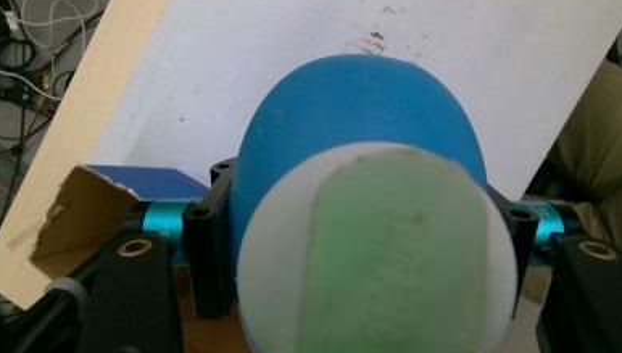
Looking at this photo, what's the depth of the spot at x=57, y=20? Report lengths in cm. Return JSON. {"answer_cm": 121.3}
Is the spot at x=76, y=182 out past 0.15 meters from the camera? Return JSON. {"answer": true}
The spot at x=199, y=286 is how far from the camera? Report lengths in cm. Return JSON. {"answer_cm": 8.6}
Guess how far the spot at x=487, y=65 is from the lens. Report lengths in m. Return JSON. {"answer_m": 0.404}
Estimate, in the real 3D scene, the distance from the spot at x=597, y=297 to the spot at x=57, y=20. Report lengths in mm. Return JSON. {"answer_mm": 1590}
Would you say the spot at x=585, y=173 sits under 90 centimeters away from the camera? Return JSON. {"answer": true}
